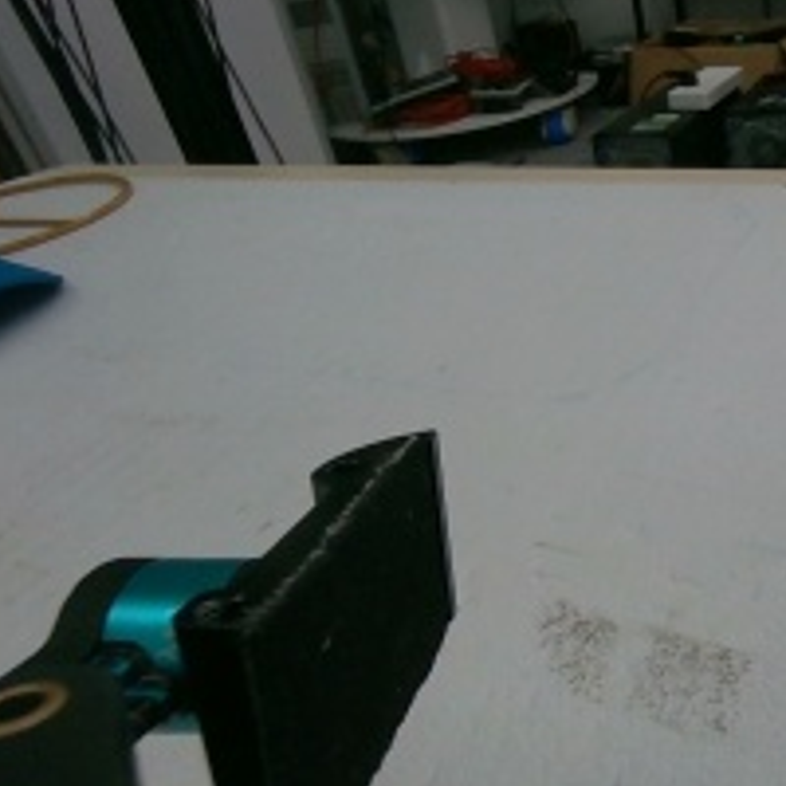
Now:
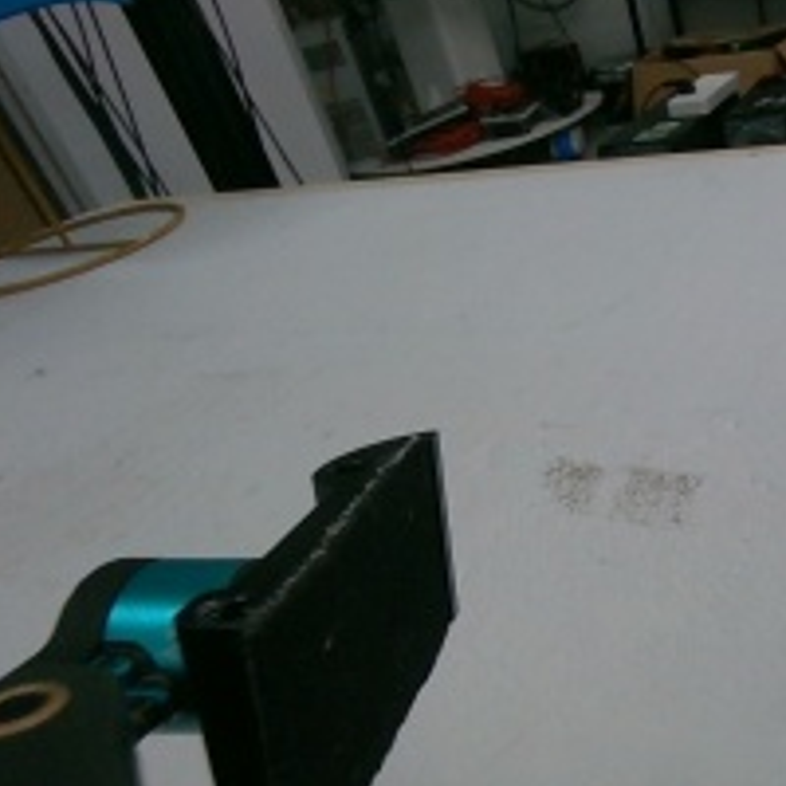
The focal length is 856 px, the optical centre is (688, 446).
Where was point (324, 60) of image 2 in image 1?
[309, 17]
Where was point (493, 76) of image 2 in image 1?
[486, 48]
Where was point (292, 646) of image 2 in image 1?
on the gripper
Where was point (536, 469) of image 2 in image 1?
[530, 611]
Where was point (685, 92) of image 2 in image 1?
[687, 84]
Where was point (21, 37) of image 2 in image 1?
out of view
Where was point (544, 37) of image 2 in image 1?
[541, 11]
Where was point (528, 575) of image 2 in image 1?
out of view
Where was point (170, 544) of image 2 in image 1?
hidden
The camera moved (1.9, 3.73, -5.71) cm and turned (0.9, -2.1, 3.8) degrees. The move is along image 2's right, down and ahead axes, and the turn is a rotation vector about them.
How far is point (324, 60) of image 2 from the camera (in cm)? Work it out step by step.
Match in image 1: (309, 17)
Lens distortion: small
Corrected for the turn = (309, 17) rotated by (-0.9, 2.1, -3.8) degrees = (322, 65)
Parallax in y = 65 - 60 = 5 px, too small to triangulate
Estimated depth ~ 260.5 cm
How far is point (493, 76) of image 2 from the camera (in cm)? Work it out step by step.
Match in image 1: (486, 48)
Lens distortion: small
Corrected for the turn = (486, 48) rotated by (-0.9, 2.1, -3.8) degrees = (495, 80)
Parallax in y = 80 - 76 = 4 px, too small to triangulate
Estimated depth ~ 303.0 cm
